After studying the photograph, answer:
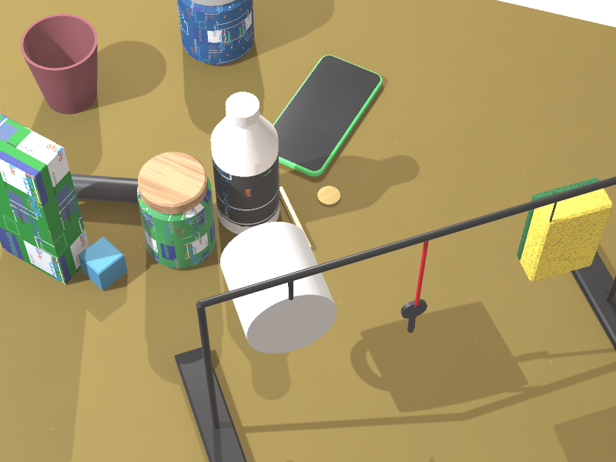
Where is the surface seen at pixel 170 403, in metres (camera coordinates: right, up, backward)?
(-0.123, -0.154, -1.086)

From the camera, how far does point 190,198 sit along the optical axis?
3.558 feet

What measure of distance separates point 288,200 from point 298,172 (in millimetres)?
41

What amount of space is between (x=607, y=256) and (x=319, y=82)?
351 millimetres

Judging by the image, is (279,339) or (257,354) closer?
(279,339)

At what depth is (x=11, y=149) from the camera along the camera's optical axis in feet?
3.39

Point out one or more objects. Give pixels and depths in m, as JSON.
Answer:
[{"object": "bottle", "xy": [246, 165], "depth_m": 1.097}, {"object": "coin", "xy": [329, 195], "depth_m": 1.214}]

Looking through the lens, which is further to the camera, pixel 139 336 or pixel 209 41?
pixel 209 41

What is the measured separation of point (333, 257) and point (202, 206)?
5.80 inches

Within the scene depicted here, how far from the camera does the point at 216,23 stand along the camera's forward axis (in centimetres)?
125.5

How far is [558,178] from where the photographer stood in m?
1.23

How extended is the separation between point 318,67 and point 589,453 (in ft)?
1.64

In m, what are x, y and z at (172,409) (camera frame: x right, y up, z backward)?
(-0.121, -0.159, -1.082)

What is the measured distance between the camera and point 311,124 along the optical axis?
1.26 m

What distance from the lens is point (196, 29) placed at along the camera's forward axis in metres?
1.27

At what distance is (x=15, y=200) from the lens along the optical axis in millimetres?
1073

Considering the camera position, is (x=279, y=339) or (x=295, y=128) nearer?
(x=279, y=339)

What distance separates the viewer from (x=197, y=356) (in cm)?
109.9
